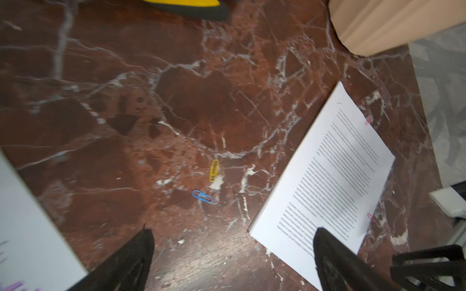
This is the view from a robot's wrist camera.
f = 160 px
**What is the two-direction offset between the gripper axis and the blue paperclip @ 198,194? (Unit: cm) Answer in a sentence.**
Move the gripper 4.4 cm to the left and 6.0 cm down.

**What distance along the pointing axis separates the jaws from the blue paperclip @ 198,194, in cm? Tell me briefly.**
About 9.8 cm along the axis.

